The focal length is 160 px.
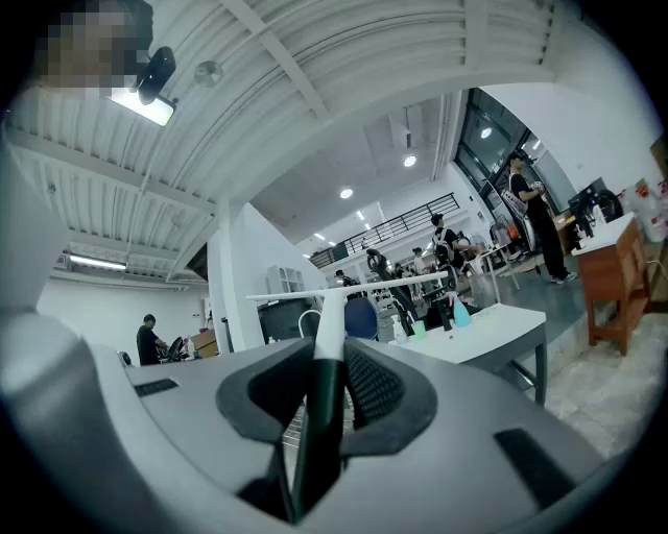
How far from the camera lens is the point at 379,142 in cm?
420.1

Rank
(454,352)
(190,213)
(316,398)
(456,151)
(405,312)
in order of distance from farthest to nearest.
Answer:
(456,151) > (190,213) > (405,312) > (454,352) > (316,398)

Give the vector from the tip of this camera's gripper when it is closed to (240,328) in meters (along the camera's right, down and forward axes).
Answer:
(-0.828, 0.530, 1.149)

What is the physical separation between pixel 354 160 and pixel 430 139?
2786mm

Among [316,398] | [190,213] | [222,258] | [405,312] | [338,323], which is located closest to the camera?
[316,398]

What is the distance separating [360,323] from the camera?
1.611 meters

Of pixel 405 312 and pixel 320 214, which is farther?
pixel 320 214

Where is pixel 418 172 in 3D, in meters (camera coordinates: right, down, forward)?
(3.475, -3.722, 5.423)

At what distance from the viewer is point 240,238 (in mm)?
1628

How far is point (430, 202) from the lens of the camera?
216.24 inches

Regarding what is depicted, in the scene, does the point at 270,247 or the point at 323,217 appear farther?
the point at 323,217

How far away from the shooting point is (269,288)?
290.2 centimetres

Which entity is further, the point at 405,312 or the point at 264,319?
the point at 264,319

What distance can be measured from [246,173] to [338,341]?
2.075 meters

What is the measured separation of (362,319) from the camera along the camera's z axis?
5.296 feet

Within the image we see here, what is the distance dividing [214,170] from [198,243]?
4.584 ft

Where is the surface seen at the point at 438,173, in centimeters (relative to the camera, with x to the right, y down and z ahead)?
(428.1, -364.3, 512.4)

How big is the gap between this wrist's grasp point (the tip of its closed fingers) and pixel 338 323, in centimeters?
1.5

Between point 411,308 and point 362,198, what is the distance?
6.478 metres

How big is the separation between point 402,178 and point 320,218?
389.4 cm

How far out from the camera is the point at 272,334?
4.752 feet

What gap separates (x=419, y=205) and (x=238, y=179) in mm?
6442

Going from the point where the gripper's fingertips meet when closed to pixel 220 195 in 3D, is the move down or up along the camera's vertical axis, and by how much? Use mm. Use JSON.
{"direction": "up", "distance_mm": 972}

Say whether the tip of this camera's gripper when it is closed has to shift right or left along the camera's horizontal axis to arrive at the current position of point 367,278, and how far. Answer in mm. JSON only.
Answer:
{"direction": "right", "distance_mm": 1441}

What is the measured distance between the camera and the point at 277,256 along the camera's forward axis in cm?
361.0

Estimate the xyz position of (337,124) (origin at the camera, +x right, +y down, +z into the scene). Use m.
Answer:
(0.049, -1.337, 1.218)

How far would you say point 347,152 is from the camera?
4.434m
